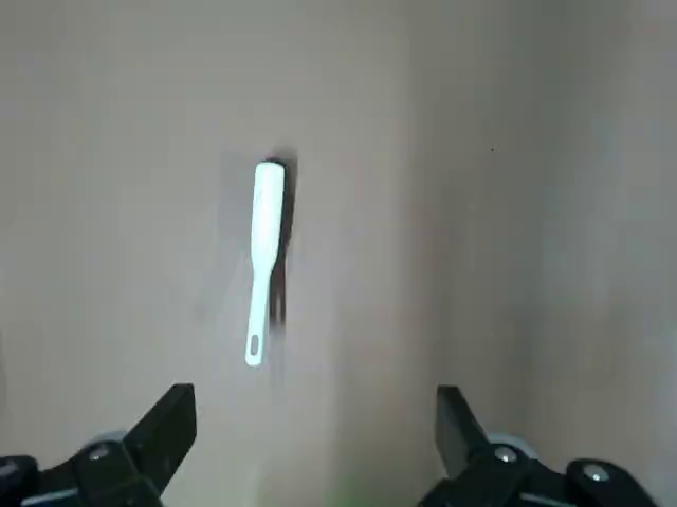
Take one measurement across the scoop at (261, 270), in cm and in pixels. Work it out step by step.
Actual span ≈ 27.8 cm
Edge pixels: (254, 366), (271, 162)
Span in pixels = √((271 − 254)² + (366 − 162)²) = 205 px
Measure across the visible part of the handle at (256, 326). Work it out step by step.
Actual span ≈ 12.4 cm
Edge pixels: (253, 366), (261, 275)
Span in pixels = √((261 − 253)² + (366 − 275)²) = 91 px
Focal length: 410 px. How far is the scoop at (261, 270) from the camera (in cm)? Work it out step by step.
Distance from the camera = focal length × actual span ÷ span in pixels = 410 × 27.8 ÷ 205 = 55.6 cm
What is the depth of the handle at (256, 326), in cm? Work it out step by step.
Distance from the camera = focal length × actual span ÷ span in pixels = 410 × 12.4 ÷ 91 = 55.9 cm
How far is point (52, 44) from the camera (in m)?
0.580
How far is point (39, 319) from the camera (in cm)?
64.4
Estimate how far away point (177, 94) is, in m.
0.587
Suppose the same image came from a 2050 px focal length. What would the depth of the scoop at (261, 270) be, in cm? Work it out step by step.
Distance from the camera = focal length × actual span ÷ span in pixels = 2050 × 27.8 ÷ 205 = 278.0 cm
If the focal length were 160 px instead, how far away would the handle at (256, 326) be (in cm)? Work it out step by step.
Distance from the camera = focal length × actual span ÷ span in pixels = 160 × 12.4 ÷ 91 = 21.8 cm
